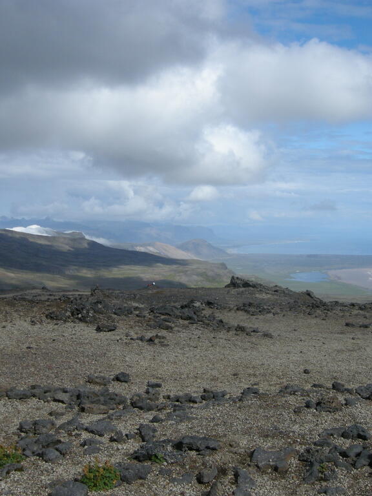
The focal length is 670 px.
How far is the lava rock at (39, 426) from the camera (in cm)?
566.2
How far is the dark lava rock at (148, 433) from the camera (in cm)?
550.5
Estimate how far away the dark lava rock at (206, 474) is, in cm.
449.4
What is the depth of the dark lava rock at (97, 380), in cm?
774.4
